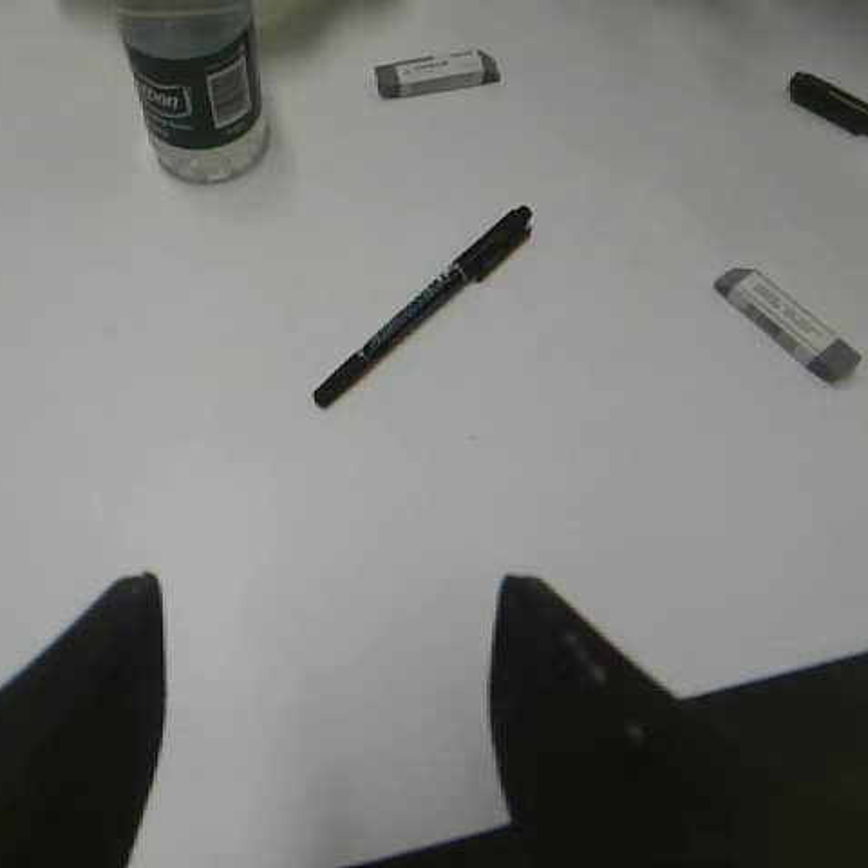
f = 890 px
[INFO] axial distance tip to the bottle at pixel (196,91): 0.308 m
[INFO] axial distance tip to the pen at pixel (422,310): 0.279 m
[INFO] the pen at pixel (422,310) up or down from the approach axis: Down
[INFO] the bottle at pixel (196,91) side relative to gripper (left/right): Left
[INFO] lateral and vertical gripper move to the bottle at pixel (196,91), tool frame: Left: 0.052 m, then up: 0.062 m
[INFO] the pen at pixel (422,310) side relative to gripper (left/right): Right
